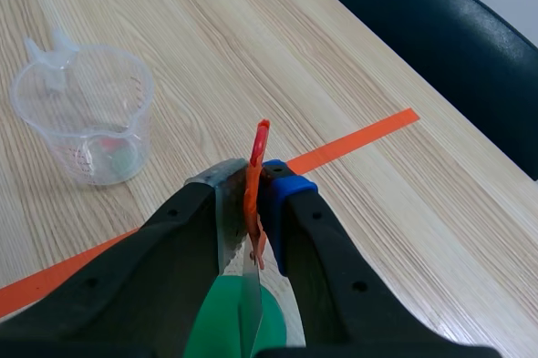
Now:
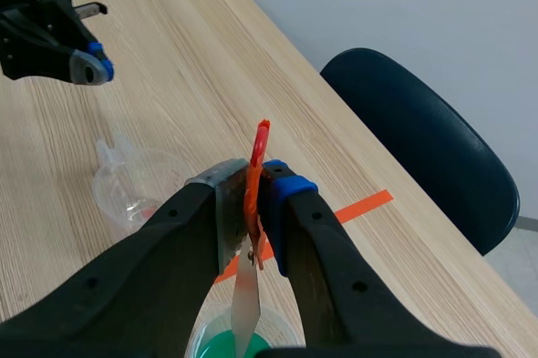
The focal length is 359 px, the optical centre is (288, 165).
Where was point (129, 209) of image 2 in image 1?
[82, 136]
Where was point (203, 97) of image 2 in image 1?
[180, 9]
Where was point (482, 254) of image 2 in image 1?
[535, 179]
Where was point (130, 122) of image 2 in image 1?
[87, 38]
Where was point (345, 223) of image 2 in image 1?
[362, 147]
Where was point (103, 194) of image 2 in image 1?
[33, 106]
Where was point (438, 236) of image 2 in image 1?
[478, 159]
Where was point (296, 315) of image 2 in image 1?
hidden
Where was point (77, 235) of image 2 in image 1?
[15, 170]
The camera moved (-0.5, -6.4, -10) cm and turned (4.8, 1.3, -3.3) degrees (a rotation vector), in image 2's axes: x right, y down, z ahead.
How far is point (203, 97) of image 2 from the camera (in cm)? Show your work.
In image 1: (180, 9)
Lens distortion: small
Corrected for the turn = (180, 9) rotated by (-4.8, -1.3, 3.3) degrees = (183, 37)
Parallax in y = 37 - 97 = -60 px
Pixels from centre = 37 - 165 = -128 px
Depth = (focal length * move down - pixels from centre * move ahead) / parallax = (359 * (-6.4) - (-128) * (-10)) / (-60) = (-2297.6 - 1280) / (-60) = -3577.6 / (-60) = 59.6 cm
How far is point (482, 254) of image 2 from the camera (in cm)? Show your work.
In image 1: (535, 179)
Lens distortion: small
Corrected for the turn = (535, 179) rotated by (-4.8, -1.3, 3.3) degrees = (523, 223)
Parallax in x = 523 - 482 = 41 px
Pixels from centre = 523 - 288 = 235 px
Depth = (focal length * move right - pixels from centre * move ahead) / parallax = (359 * (-0.5) - 235 * (-10)) / 41 = (-179.5 - (-2350)) / 41 = 2170.5 / 41 = 52.9 cm
